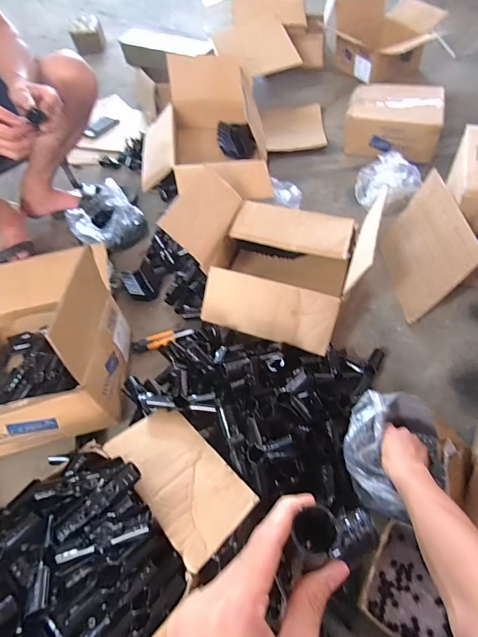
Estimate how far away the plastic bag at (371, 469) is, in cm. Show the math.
Edges: (401, 392), (401, 521)
Actual span ≈ 24.5 cm
Apparent span = 521 - 392 = 129 px
Focal length ≈ 360 px
Depth = focal length · actual span / apparent span = 360 · 24.5 / 129 = 68.4 cm
